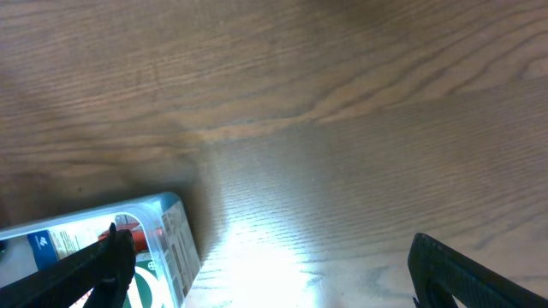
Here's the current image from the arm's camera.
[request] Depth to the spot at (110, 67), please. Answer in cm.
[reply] 32.3cm or so.
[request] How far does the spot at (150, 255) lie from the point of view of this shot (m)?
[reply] Its depth is about 0.253m.
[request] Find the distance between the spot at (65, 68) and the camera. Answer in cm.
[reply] The spot at (65, 68) sits about 32.7cm away.
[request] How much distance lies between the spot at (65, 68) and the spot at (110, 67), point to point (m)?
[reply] roughly 0.057m
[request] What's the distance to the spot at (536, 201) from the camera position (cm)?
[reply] Around 30.4cm.
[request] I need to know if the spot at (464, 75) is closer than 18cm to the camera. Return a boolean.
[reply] False
